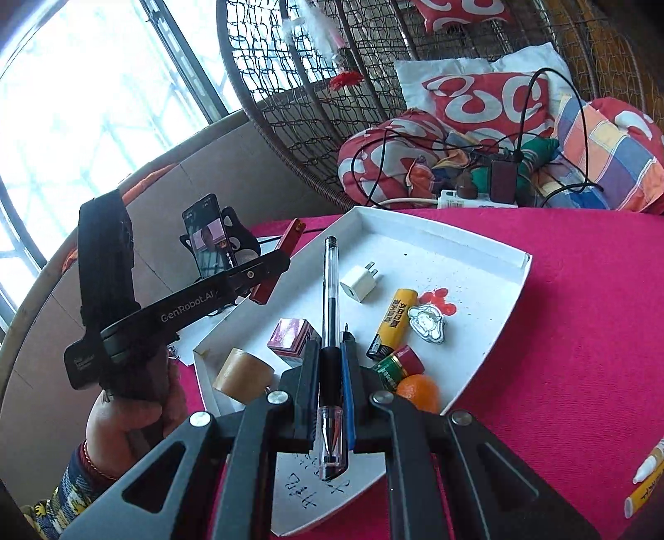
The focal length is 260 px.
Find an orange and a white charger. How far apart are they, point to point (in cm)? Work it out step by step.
Orange: pixel (419, 393), depth ≈ 14.9 cm
White charger: pixel (360, 283), depth ≈ 26.9 cm
Difference across the image ≈ 7.5 cm
Depth difference = 26.9 - 14.9 = 12.0 cm
Distance = √(difference across the image² + depth difference²) = √(7.5² + 12.0²) = 14.2 cm
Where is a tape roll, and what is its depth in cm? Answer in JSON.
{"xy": [243, 376], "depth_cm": 22.0}
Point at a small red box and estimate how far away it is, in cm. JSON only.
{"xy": [291, 337], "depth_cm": 21.9}
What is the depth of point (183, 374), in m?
0.322
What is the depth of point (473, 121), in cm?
47.9
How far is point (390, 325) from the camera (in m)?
0.226
